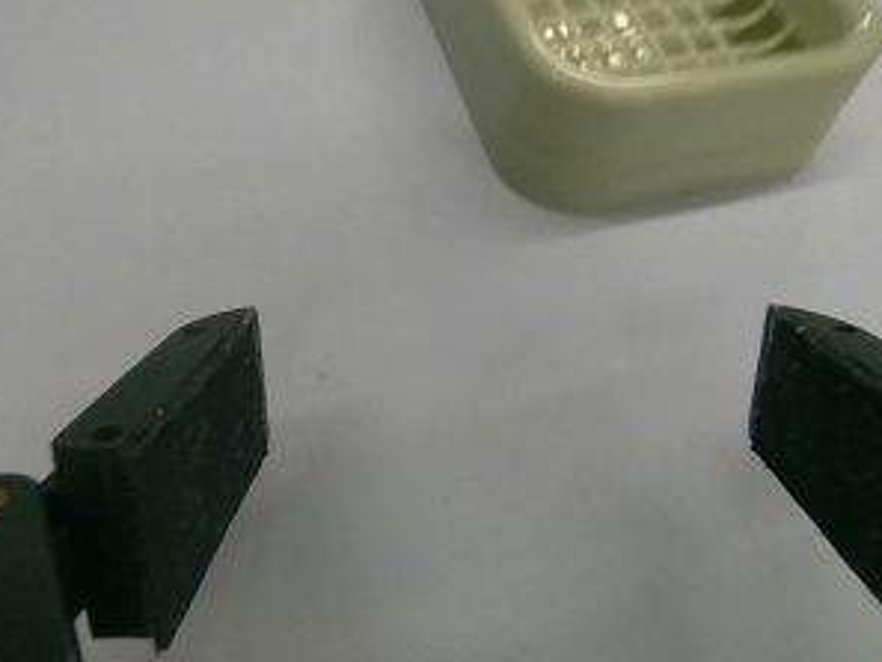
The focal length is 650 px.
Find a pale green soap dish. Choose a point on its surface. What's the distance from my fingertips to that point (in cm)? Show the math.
Where the fingertips would meet: pixel (497, 348), depth ≈ 11.4 cm
Pale green soap dish: pixel (601, 105), depth ≈ 12.4 cm
Ahead = object depth - fingertip depth = 12.4 - 11.4 = 1.0 cm
Right of the fingertips ≈ 2.1 cm
Down from the fingertips ≈ -4.6 cm
Distance = √(ahead² + right² + down²) = √(1.0² + 2.1² + (-4.6)²) = 5.2 cm
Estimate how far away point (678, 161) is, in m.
0.14
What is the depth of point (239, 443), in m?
0.09
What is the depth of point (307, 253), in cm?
13.9
